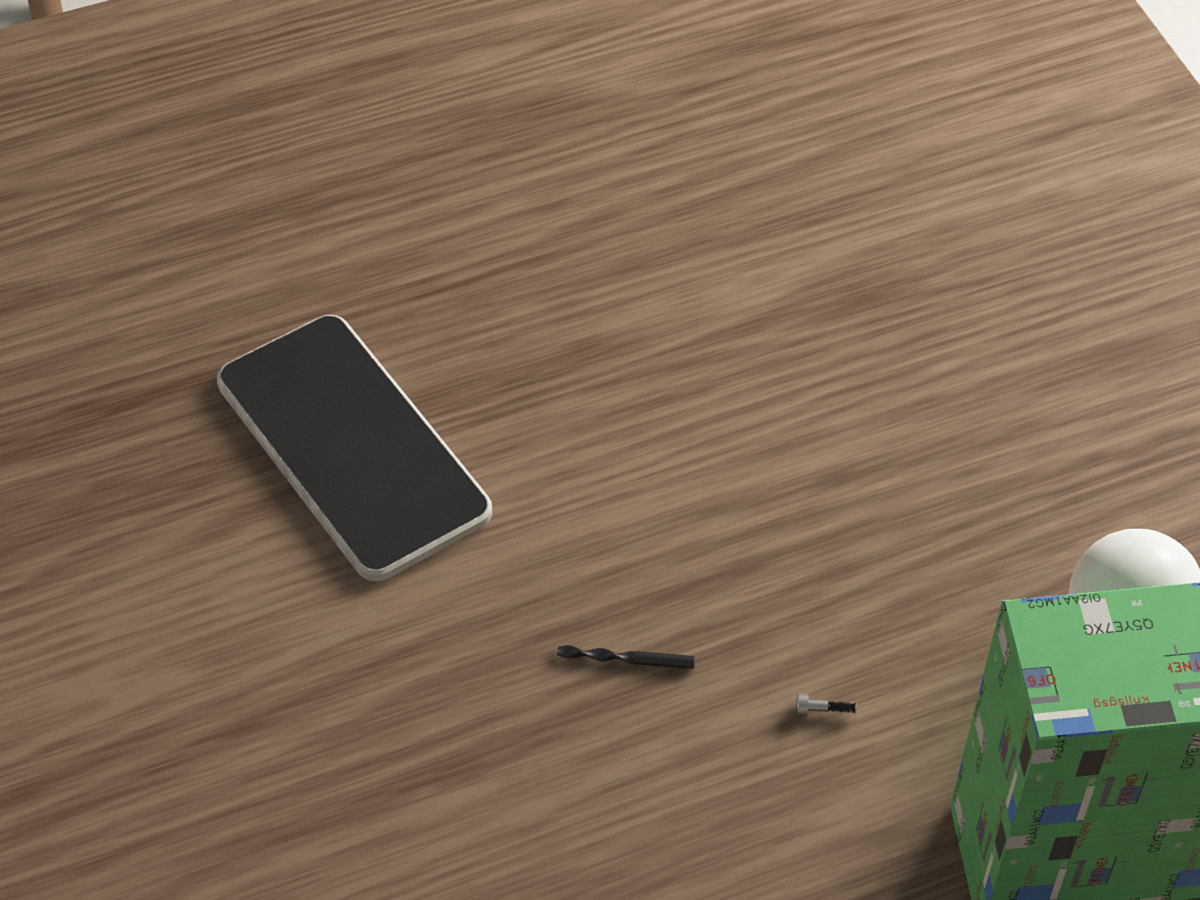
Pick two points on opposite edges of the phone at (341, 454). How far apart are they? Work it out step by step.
Physical size: about 7.0 cm
Edges: (295, 490), (410, 402)
Apparent size = sqrt((410 - 295)^2 + (490 - 402)^2) = 145 px
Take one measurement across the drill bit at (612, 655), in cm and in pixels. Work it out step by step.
Physical size: about 6.0 cm
Edges: (557, 651), (694, 662)
Apparent size = sqrt((694 - 557)^2 + (662 - 651)^2) = 137 px
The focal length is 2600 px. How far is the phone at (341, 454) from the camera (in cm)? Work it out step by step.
Depth = focal length * physical size / apparent size = 2600 * 7.0 / 145 = 125.5 cm
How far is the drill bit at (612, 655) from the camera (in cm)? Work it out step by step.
Depth = focal length * physical size / apparent size = 2600 * 6.0 / 137 = 113.9 cm
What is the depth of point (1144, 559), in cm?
109.8
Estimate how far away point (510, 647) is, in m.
1.134
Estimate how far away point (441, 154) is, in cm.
130.8
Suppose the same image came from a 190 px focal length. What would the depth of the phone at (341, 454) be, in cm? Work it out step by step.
Depth = focal length * physical size / apparent size = 190 * 7.0 / 145 = 9.2 cm
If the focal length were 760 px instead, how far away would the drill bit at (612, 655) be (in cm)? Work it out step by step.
Depth = focal length * physical size / apparent size = 760 * 6.0 / 137 = 33.3 cm
